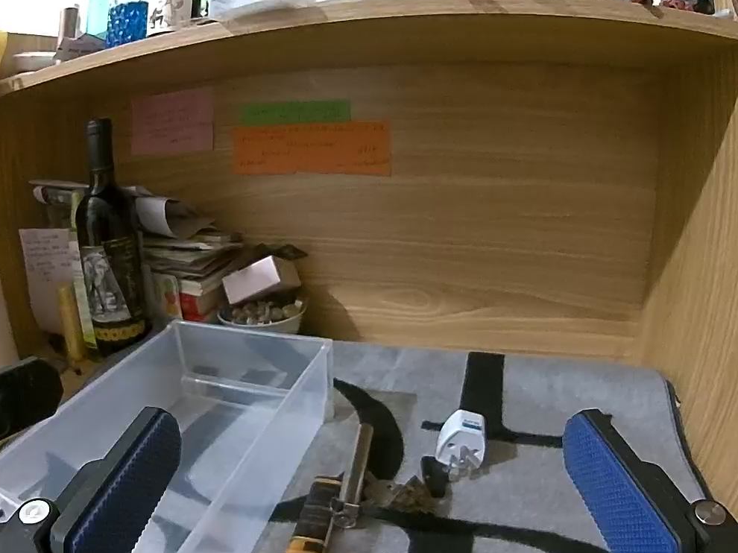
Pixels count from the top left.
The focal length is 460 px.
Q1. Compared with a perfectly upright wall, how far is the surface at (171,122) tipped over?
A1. 1°.

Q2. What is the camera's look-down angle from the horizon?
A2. 18°.

